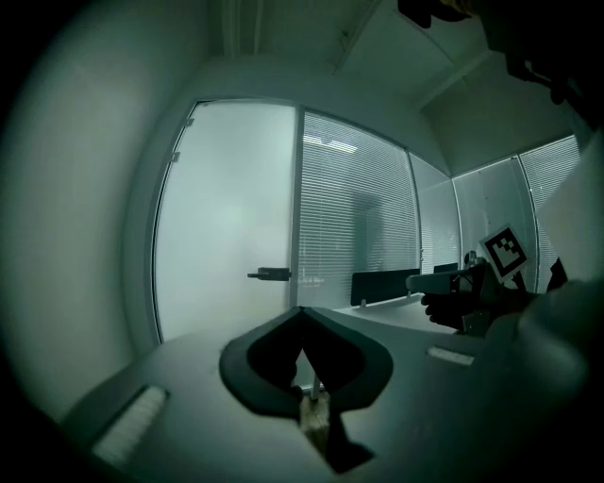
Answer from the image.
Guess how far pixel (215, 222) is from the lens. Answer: The distance from the camera to pixel (215, 222) is 76.5cm.
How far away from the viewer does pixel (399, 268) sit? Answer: Pixel (399, 268) has a depth from the camera of 108.6cm.
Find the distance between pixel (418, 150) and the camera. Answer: Pixel (418, 150) lies at roughly 129.1cm from the camera.
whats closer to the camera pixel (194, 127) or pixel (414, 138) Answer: In this photo, of pixel (194, 127) and pixel (414, 138), the one closer to the camera is pixel (194, 127).
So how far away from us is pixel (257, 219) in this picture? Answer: Pixel (257, 219) lies at roughly 82.4cm from the camera.
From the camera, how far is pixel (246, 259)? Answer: As far as I can tell, pixel (246, 259) is 79.2cm from the camera.
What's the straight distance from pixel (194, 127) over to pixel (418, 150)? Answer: The distance of pixel (194, 127) from pixel (418, 150) is about 233.4cm.
